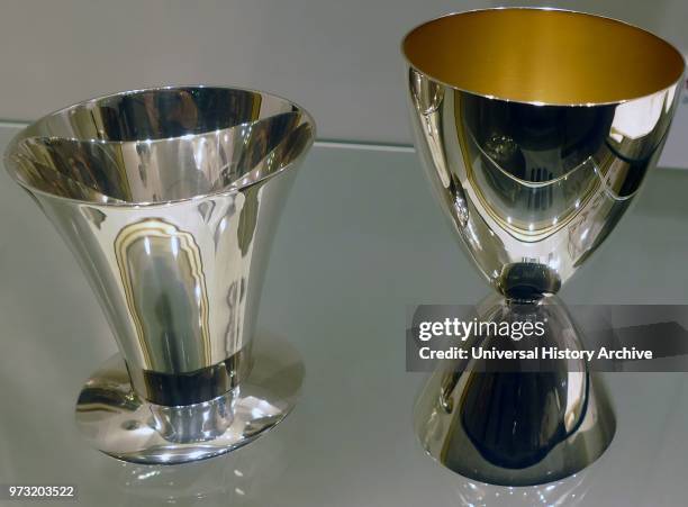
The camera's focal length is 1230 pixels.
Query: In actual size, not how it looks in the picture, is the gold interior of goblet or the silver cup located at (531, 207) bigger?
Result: In real life, the silver cup.
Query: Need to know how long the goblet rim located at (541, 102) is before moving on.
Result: Roughly 93 mm at its longest.
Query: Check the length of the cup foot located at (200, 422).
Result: Roughly 75 mm at its longest.
